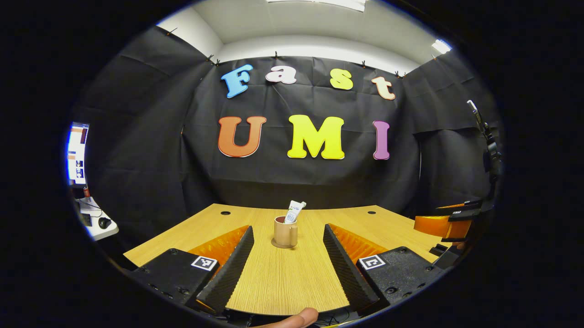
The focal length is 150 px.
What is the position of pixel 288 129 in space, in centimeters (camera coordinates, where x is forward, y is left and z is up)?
(83.7, 2.1, 23.2)

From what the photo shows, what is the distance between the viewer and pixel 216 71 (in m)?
0.810

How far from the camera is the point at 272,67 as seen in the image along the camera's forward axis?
86.8 centimetres

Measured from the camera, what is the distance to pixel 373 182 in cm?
82.9

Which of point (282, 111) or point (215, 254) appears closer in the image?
point (215, 254)

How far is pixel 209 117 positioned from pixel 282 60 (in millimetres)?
775

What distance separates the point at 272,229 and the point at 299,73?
44.31 inches

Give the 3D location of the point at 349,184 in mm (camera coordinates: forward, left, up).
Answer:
(833, -348, -137)

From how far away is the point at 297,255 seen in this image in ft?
1.145

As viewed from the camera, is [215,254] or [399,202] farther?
[399,202]

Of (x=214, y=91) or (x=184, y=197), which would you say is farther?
(x=214, y=91)

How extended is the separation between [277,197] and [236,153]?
371mm

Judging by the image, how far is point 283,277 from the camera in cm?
24.5

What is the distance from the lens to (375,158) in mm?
825

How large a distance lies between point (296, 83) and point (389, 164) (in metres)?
0.878

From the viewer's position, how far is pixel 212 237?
38.7 cm

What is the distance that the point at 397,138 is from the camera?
2.695ft
